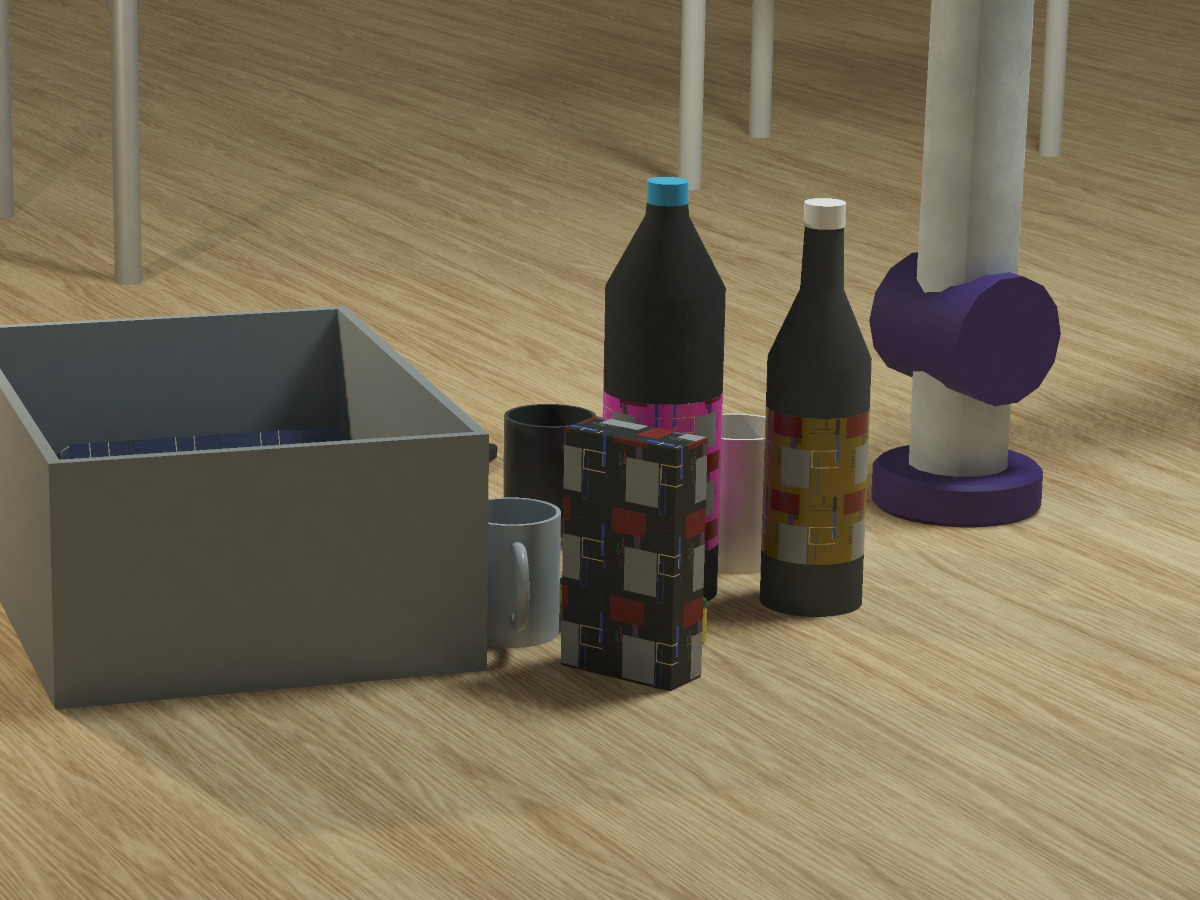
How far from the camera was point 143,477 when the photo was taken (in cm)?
224.0

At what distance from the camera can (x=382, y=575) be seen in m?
2.31

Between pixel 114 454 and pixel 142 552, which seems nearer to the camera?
pixel 142 552

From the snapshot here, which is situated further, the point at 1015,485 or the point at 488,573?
the point at 1015,485

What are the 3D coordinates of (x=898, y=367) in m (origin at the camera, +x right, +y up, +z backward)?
(0.243, 0.067, -2.757)

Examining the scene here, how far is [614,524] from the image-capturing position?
7.595 ft

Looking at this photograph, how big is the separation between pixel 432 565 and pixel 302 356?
395mm

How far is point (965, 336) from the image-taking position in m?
2.66

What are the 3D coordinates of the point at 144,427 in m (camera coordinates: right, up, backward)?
(-0.354, 0.018, -2.640)

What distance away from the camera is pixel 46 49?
503.1cm

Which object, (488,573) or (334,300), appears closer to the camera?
(488,573)

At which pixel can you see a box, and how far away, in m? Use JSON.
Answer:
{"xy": [633, 552], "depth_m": 2.311}

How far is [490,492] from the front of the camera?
2785mm

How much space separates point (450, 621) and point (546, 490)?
0.33 m

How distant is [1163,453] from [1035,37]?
248.6 centimetres

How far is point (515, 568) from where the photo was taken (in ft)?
7.73

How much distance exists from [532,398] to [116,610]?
0.88m

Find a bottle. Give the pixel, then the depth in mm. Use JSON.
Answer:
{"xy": [816, 436], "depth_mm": 2446}

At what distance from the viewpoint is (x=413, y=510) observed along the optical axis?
2.31 meters
